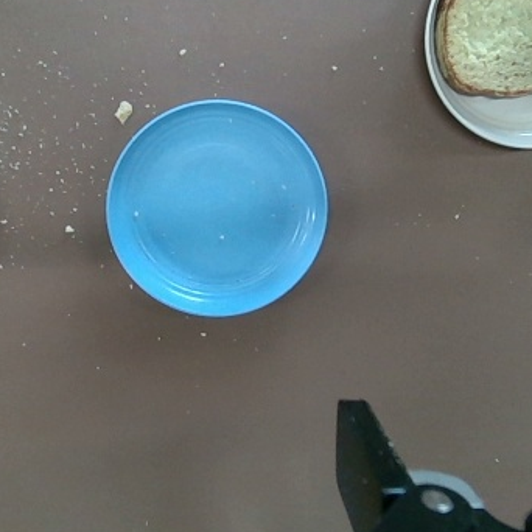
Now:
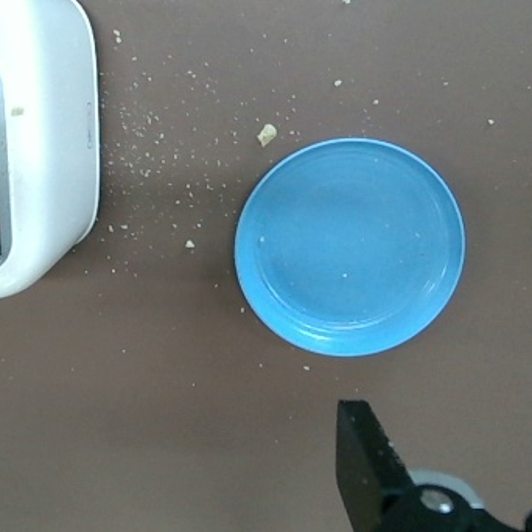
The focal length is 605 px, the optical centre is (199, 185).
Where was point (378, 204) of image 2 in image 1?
[241, 163]
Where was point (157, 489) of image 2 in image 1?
[81, 478]
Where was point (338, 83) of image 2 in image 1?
[183, 52]
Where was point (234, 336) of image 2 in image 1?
[128, 314]
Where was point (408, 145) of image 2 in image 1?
[260, 102]
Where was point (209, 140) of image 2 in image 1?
[70, 125]
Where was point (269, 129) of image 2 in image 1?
[125, 106]
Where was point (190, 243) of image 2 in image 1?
[70, 228]
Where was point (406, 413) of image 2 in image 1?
[308, 363]
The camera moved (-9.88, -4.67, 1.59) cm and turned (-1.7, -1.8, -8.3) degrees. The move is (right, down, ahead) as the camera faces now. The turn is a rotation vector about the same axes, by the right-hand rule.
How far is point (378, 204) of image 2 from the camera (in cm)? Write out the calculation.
Match in image 1: (241, 163)
Lens distortion: small
With the camera's turn undone = (241, 163) rotated by (1.7, 1.8, 8.3) degrees = (264, 153)
Parallax in x = 264 - 378 = -114 px
Pixels from centre = 264 - 199 = 65 px
Depth = (focal length * move right - pixels from centre * move ahead) / parallax = (605 * (-9.88) - 65 * 1.59) / (-114) = (-5977.4 - 103.35) / (-114) = -6080.75 / (-114) = 53.3 cm
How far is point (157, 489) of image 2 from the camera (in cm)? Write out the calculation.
Match in image 1: (81, 478)
Lens distortion: small
With the camera's turn undone = (81, 478) rotated by (1.7, 1.8, 8.3) degrees = (63, 436)
Parallax in x = 63 - 157 = -94 px
Pixels from centre = 63 - 199 = -136 px
Depth = (focal length * move right - pixels from centre * move ahead) / parallax = (605 * (-9.88) - (-136) * 1.59) / (-94) = (-5977.4 - (-216.24)) / (-94) = -5761.16 / (-94) = 61.3 cm
